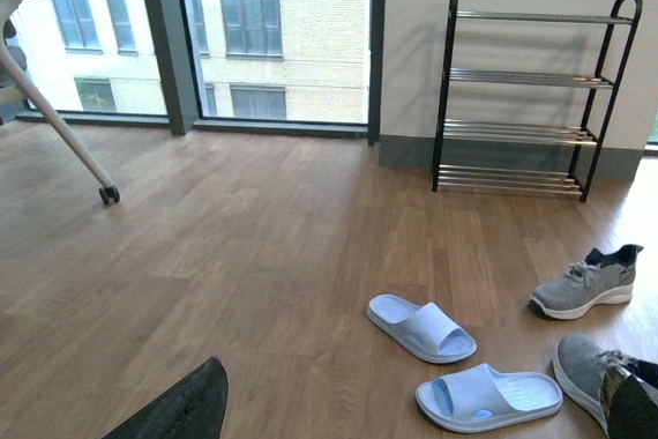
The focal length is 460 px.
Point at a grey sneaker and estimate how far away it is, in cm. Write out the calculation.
Location: (602, 280)
Edge pixels: (531, 301), (634, 267)
Span in pixels = sqrt((634 - 531)^2 + (301 - 267)^2) = 108 px
Actual span ≈ 23.3 cm
Distance from the camera = focal length * actual span / span in pixels = 460 * 23.3 / 108 = 99.2 cm
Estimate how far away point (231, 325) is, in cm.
90.5
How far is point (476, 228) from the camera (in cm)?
126.5
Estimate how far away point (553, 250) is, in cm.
116.2
